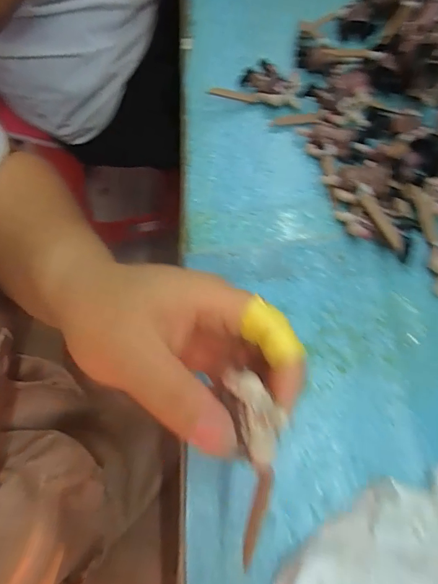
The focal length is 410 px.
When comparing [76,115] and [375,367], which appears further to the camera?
[76,115]

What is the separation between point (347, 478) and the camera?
9.75 inches

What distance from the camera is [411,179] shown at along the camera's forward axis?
0.296 metres

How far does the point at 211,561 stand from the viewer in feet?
0.793

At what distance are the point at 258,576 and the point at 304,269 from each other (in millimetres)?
173

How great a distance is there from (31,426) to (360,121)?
35.7 centimetres

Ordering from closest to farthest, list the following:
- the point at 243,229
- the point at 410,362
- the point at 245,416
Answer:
the point at 245,416, the point at 410,362, the point at 243,229

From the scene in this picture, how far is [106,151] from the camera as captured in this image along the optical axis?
26.41 inches

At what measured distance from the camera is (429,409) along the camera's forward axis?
257mm

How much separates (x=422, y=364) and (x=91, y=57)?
20.31 inches

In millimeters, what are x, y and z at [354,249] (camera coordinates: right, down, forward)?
(100, -35, 291)

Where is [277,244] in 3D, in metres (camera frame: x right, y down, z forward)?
(0.044, -0.039, 0.299)

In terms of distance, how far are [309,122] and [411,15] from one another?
14.1 centimetres

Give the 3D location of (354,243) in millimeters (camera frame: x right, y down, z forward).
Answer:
(100, -39, 292)

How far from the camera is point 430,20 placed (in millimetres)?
311

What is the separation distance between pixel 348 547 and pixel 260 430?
110 millimetres

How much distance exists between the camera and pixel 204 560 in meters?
0.242

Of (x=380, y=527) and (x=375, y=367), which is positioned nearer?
(x=380, y=527)

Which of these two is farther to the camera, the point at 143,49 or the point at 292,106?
the point at 143,49

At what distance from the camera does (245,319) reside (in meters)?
0.181

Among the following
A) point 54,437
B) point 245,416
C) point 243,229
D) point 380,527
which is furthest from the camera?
point 54,437

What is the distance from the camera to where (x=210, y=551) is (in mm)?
243

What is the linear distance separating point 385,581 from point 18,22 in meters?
0.602
